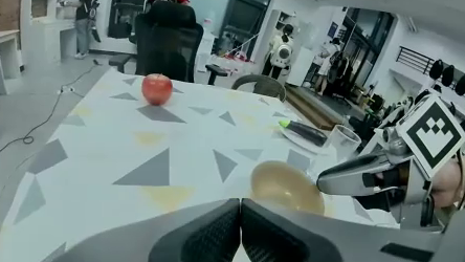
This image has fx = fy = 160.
Input: How wide does the red fruit at 157,90 measure?
Output: Somewhere near 7.5 cm.
